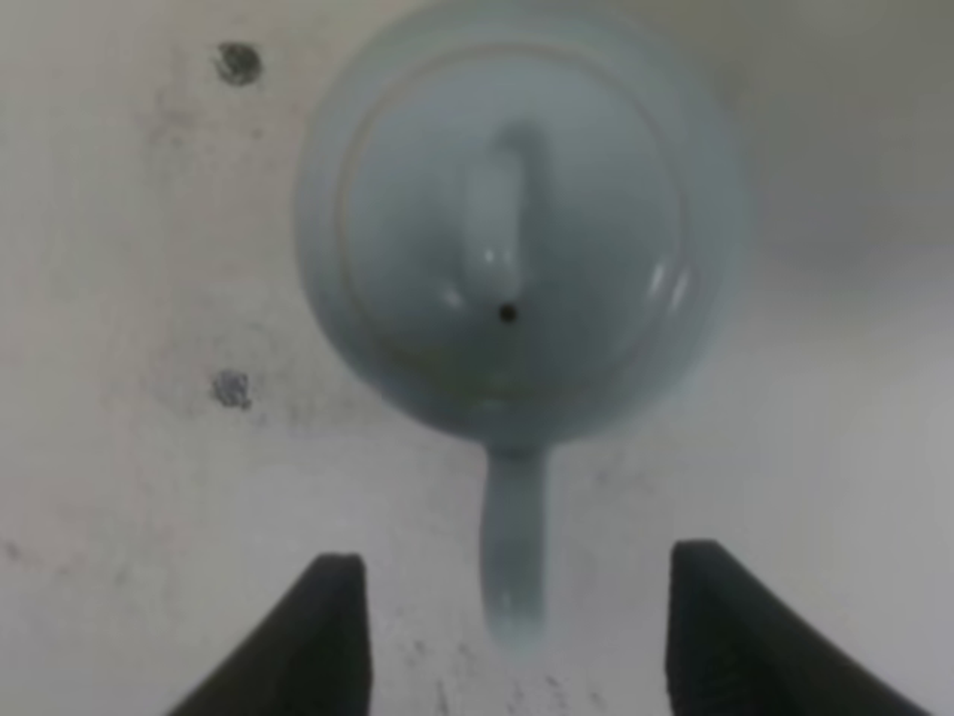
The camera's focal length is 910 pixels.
To grasp the teapot handle at column 515, row 500, what opening width is needed? (in inches)
Answer: 0.6 inches
How long would the teapot handle at column 515, row 500 be if I held it up to a ruler? (in inches)
Answer: 1.8 inches
